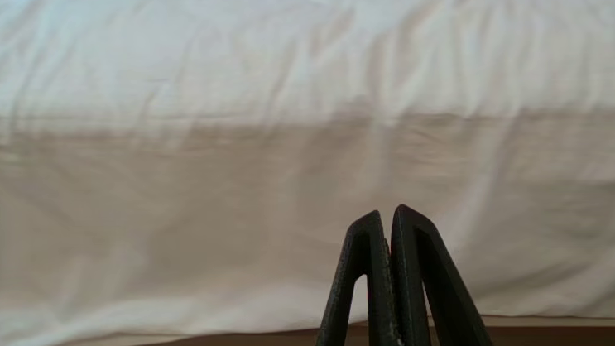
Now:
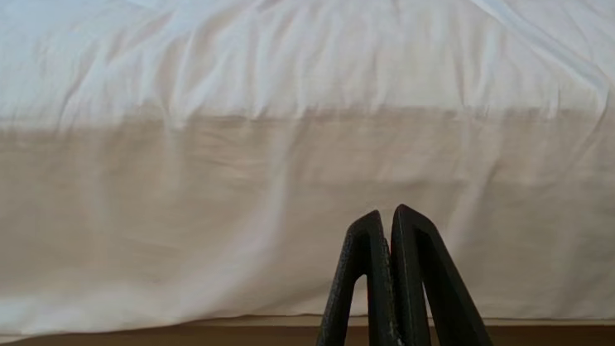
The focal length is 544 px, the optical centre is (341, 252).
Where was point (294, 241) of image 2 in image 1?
[486, 240]
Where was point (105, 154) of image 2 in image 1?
[308, 151]
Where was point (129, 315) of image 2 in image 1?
[297, 315]
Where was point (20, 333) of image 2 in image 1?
[181, 333]
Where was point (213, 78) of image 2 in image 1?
[422, 75]
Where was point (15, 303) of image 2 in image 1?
[176, 302]
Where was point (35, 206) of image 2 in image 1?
[221, 204]
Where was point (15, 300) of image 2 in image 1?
[177, 299]
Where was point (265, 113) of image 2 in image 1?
[479, 111]
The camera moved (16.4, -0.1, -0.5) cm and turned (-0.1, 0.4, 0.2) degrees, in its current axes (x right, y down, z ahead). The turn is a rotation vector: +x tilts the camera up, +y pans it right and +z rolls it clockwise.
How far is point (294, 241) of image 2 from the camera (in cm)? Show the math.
In image 1: (486, 240)
Lens distortion: small
With the camera's turn undone = (486, 240) rotated by (0.1, -0.4, -0.2) degrees = (482, 239)
Parallax in x = 482 − 294 = 188 px
Pixels from centre = 482 − 341 = 141 px
Depth = (focal length × move right − pixels from centre × move ahead) / parallax = (544 × 16.4 − 141 × (-0.5)) / 188 = (8921.6 − (-70.5)) / 188 = 8992.1 / 188 = 47.8 cm
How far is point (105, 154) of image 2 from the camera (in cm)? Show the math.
In image 1: (308, 151)
Lens distortion: small
With the camera's turn undone = (308, 151) rotated by (0.1, -0.4, -0.2) degrees = (304, 150)
Parallax in x = 304 − 105 = 199 px
Pixels from centre = 304 − 341 = -37 px
Depth = (focal length × move right − pixels from centre × move ahead) / parallax = (544 × 16.4 − (-37) × (-0.5)) / 199 = (8921.6 − 18.5) / 199 = 8903.1 / 199 = 44.7 cm
